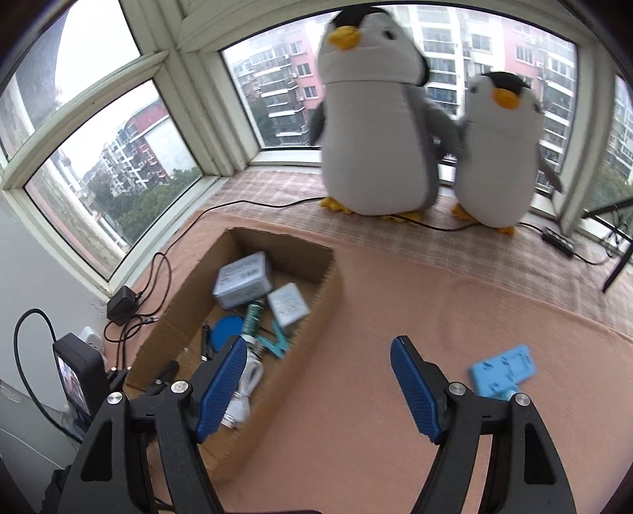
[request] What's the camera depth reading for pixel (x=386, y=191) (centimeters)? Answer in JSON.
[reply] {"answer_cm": 29.3}
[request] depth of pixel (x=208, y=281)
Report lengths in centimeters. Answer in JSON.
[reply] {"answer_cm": 29.9}
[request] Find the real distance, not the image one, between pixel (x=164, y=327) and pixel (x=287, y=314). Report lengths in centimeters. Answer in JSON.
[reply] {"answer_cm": 16.0}
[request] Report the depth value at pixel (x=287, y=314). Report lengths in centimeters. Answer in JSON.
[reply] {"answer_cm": 24.7}
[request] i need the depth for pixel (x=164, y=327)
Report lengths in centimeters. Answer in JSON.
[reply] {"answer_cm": 25.3}
